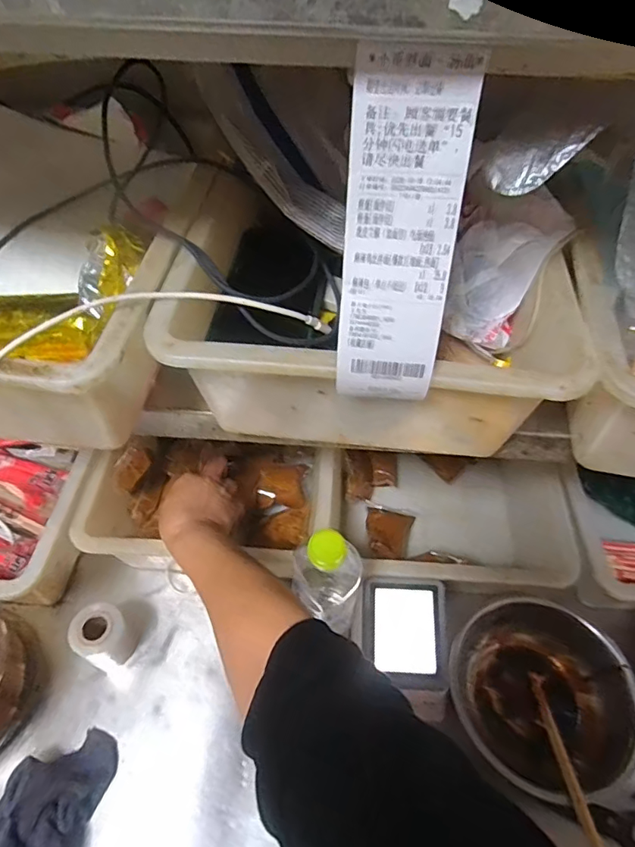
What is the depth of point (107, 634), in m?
0.540
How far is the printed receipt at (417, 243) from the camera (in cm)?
26.6
